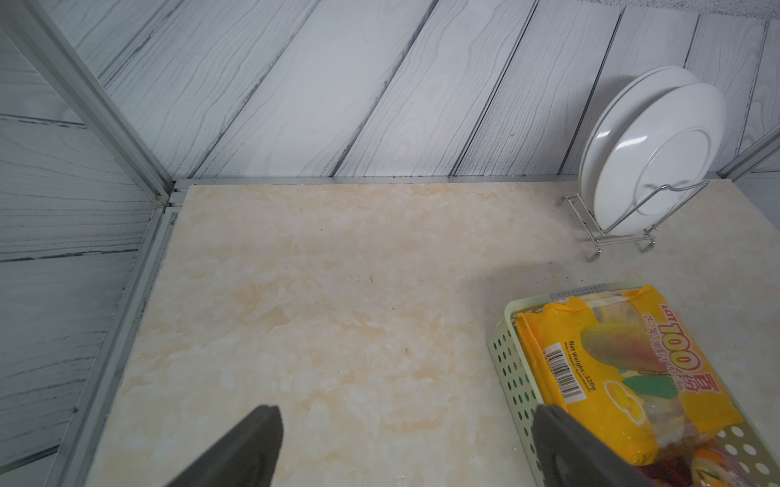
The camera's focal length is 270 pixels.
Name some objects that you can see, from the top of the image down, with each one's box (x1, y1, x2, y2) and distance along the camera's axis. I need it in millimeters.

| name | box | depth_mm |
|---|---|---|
| white plate | [578, 66, 699, 211] | 353 |
| white plate | [594, 83, 726, 235] | 347 |
| yellow snack package | [515, 286, 743, 465] | 250 |

